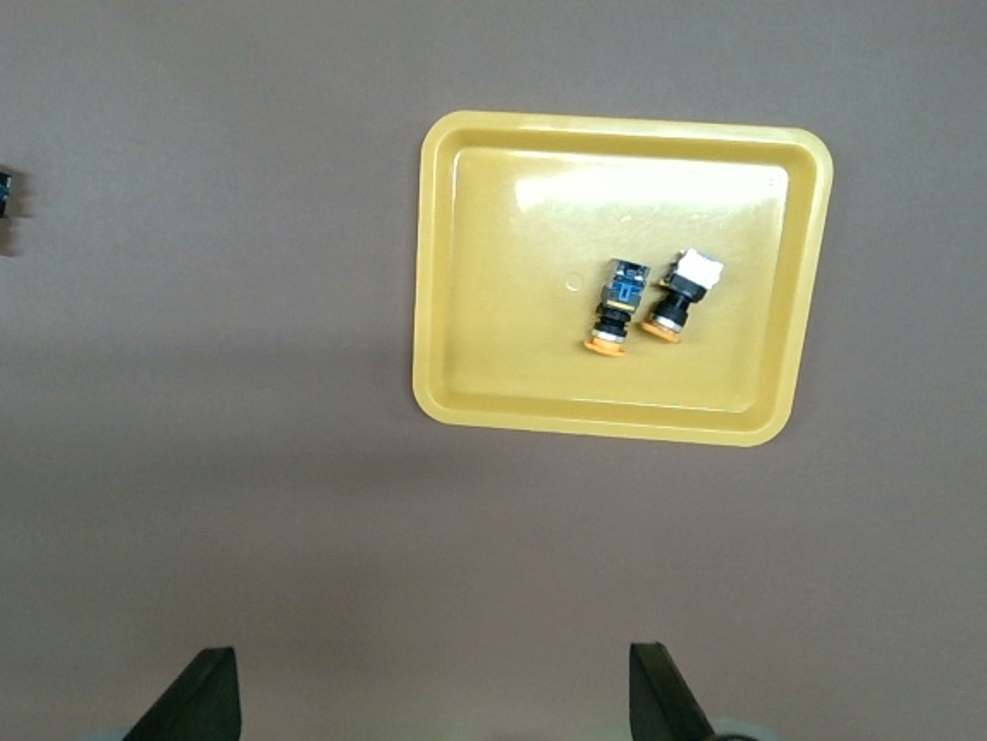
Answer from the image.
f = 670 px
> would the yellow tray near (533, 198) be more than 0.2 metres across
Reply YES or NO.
YES
